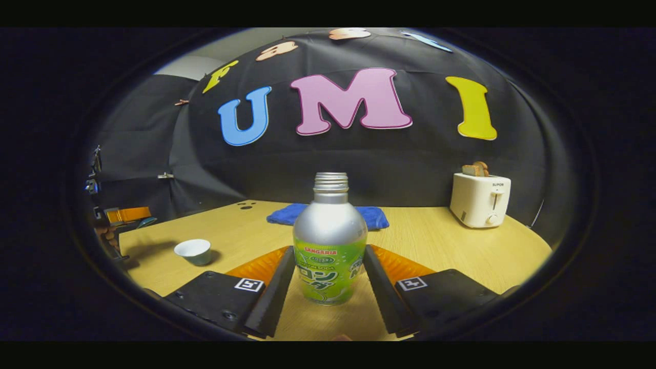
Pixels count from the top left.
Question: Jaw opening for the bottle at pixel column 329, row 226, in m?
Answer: Approximately 0.058 m.

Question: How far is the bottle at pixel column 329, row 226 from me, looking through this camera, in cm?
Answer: About 11.6 cm from the camera.

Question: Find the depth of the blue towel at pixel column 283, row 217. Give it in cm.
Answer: Its depth is about 49.5 cm.

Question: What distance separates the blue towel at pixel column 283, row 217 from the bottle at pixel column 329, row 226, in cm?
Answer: It's about 41.1 cm.

